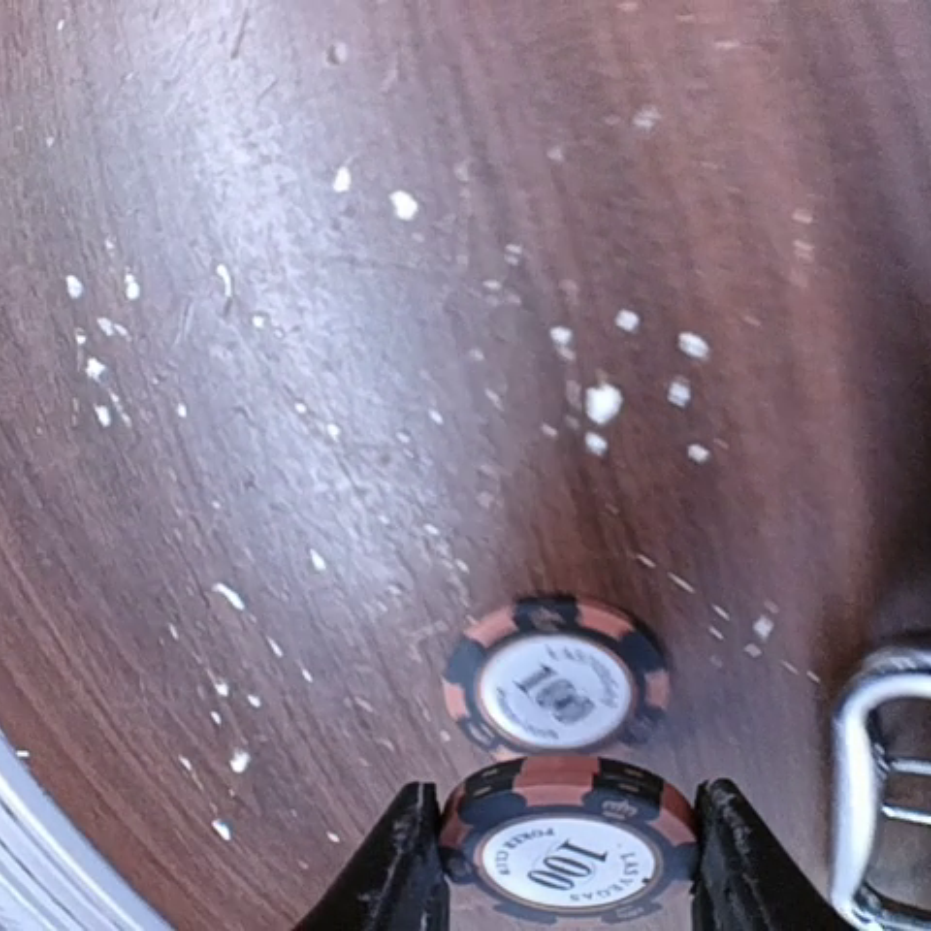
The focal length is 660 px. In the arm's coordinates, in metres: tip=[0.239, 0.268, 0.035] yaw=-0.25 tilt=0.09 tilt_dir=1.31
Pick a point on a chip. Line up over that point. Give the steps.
Chip: pixel (557, 834)
Spot straight below the gripper: (571, 813)
Error right in the image ≈ -0.002 m
Error up in the image ≈ 0.011 m (measured parallel to the ground, though from here the point appears below the landing spot)
Image right, in the arm's axes = (cos(yaw), sin(yaw)) = (cos(-0.25), sin(-0.25)) = (0.969, -0.247)
Image up, in the arm's axes = (-sin(yaw), cos(yaw)) = (0.247, 0.969)
Move = error right × image right + error up × image up = -0.002 × (0.969, -0.247) + 0.011 × (0.247, 0.969) = (0.001, 0.011) m
Goal = tip + move = (0.239, 0.268) + (0.001, 0.011) = (0.240, 0.279) m
Length of the move = √(0.001² + 0.011²) = 0.011 m
Lined up to begin with (within 0.02 m)? 0.011 < 0.02, so yes
